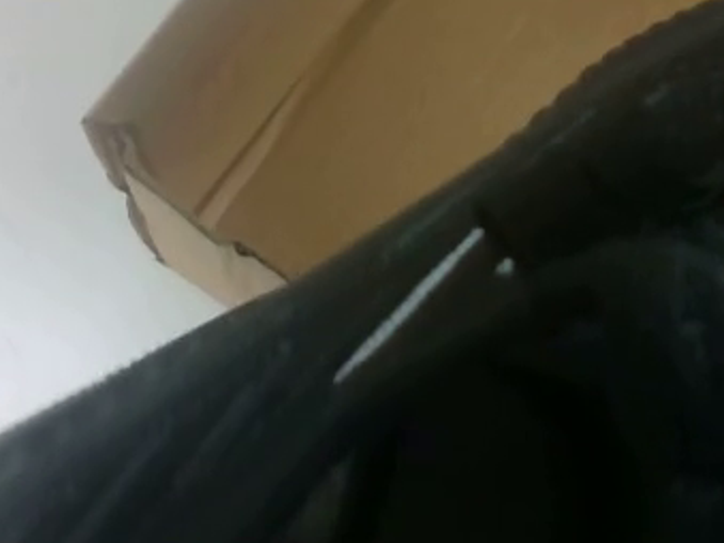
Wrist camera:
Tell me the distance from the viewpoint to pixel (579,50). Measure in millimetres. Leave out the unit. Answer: 408
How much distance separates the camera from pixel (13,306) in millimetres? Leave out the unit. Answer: 378
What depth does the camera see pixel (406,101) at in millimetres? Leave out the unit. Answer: 398
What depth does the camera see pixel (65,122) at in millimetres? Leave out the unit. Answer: 390
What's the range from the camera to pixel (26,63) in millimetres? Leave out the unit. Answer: 394
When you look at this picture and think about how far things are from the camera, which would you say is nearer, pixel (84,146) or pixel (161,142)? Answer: pixel (161,142)
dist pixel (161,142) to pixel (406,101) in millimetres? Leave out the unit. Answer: 123
